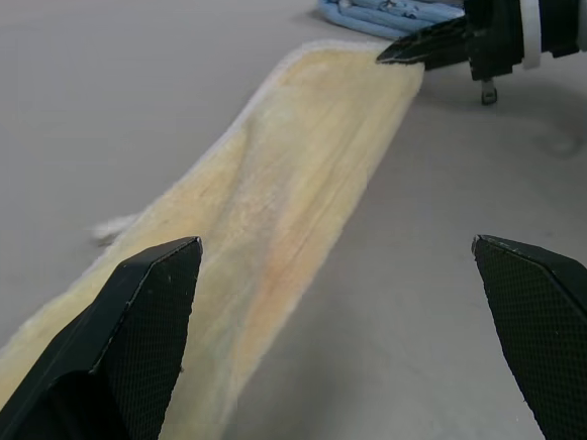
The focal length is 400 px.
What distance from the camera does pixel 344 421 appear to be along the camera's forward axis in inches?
5.90

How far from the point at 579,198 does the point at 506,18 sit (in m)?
0.126

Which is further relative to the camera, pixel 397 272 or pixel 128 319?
pixel 397 272

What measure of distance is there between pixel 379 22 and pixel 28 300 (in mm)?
413

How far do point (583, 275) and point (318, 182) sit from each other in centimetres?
16.5

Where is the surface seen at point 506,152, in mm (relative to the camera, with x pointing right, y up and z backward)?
(147, 46, -270)

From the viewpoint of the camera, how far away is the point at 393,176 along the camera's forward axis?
24.8 centimetres

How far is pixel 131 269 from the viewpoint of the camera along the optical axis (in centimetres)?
7.5

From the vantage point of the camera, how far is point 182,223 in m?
0.209

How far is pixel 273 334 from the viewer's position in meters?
0.174

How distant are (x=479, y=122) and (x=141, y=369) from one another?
297 millimetres

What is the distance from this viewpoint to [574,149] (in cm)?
27.4

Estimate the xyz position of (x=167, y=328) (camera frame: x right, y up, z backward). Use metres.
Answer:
(-0.025, -0.022, -0.080)

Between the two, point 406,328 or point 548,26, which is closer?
point 406,328

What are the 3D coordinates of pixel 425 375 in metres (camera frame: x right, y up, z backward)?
(0.054, -0.064, -0.162)

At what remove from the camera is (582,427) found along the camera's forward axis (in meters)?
0.063

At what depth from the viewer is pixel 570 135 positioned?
0.937 feet

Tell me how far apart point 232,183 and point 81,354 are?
17.6cm

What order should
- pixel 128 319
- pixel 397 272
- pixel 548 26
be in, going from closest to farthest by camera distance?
pixel 128 319 < pixel 397 272 < pixel 548 26

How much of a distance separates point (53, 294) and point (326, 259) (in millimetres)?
129

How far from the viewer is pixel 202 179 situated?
233 millimetres

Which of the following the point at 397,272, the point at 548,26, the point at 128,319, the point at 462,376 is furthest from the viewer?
the point at 548,26

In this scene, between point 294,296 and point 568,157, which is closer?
point 294,296
